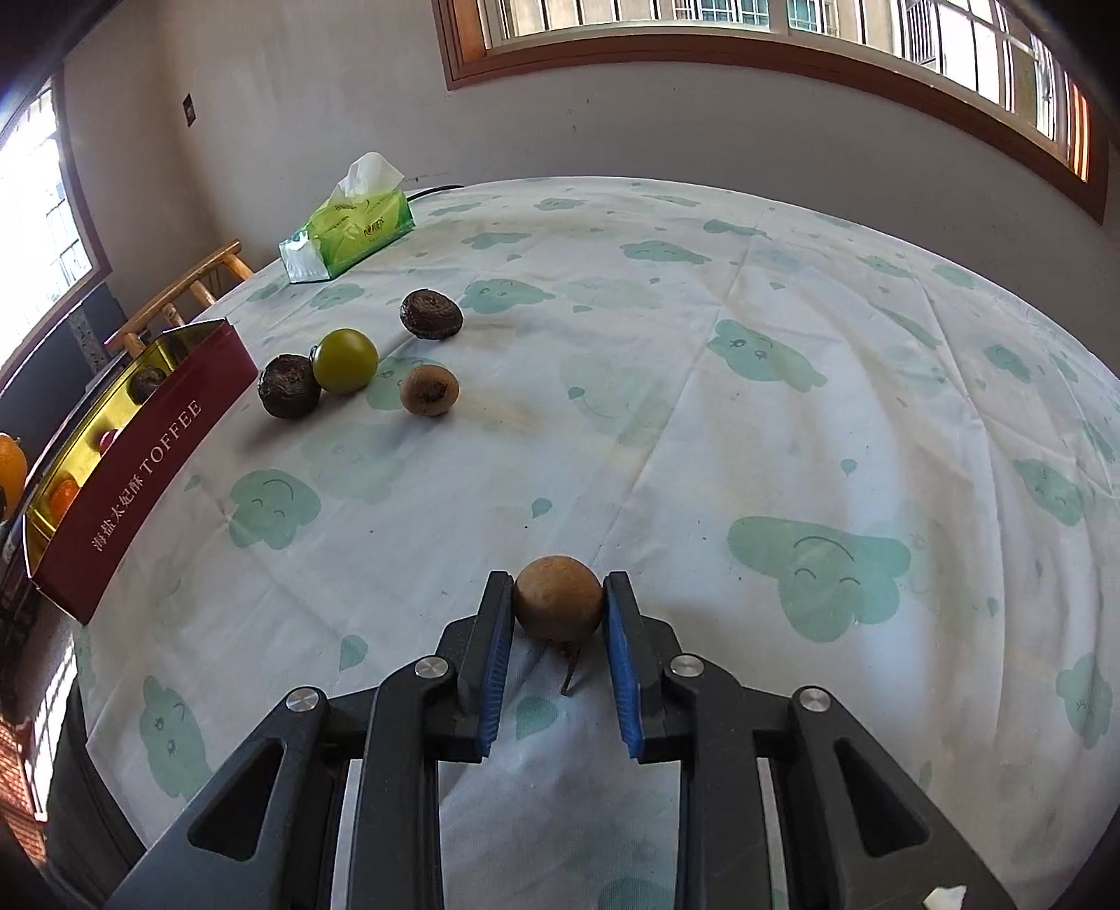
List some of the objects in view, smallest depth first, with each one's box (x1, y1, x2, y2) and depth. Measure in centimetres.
dark dried mushroom: [258, 354, 321, 419], 19.8 cm
green round fruit: [311, 328, 379, 395], 19.9 cm
dark dried mushroom: [400, 289, 463, 340], 22.6 cm
green tissue pack: [279, 153, 414, 284], 36.6 cm

